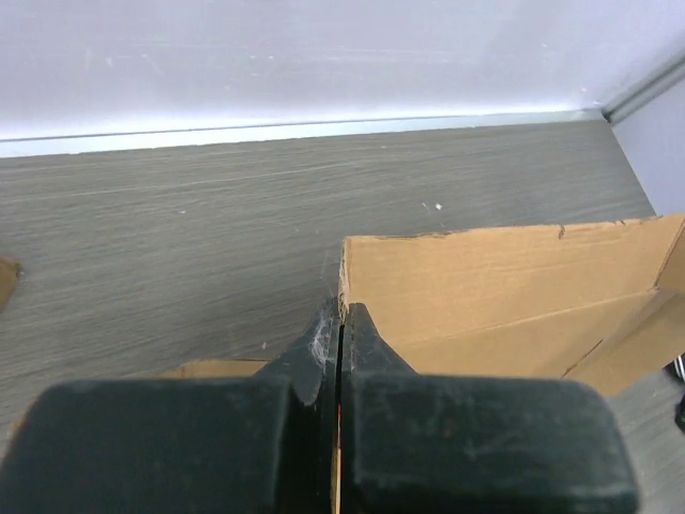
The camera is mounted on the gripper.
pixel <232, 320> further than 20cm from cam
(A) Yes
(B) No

A

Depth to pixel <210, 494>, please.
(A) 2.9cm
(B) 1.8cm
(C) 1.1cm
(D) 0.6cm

A

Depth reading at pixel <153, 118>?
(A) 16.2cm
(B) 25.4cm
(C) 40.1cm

C

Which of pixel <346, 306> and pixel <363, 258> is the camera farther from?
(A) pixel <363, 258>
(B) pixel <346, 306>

A

